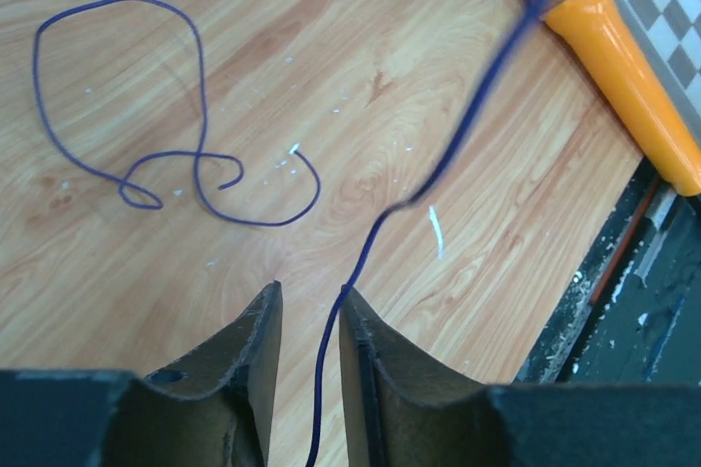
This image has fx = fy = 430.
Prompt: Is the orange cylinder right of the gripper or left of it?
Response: right

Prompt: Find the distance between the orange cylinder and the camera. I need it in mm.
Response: 312 mm

